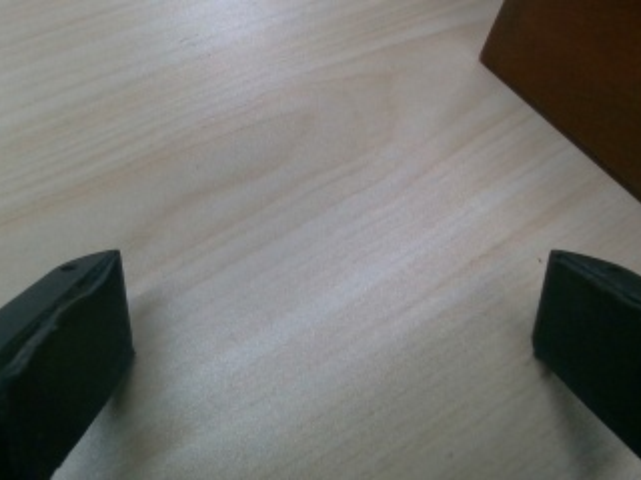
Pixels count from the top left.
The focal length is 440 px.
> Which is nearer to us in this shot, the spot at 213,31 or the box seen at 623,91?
box seen at 623,91
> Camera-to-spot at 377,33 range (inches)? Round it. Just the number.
6
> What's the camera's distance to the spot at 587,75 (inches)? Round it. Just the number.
5
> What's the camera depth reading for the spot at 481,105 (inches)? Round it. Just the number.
5
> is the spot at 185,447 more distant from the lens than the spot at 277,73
No
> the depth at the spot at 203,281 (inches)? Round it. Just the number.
4
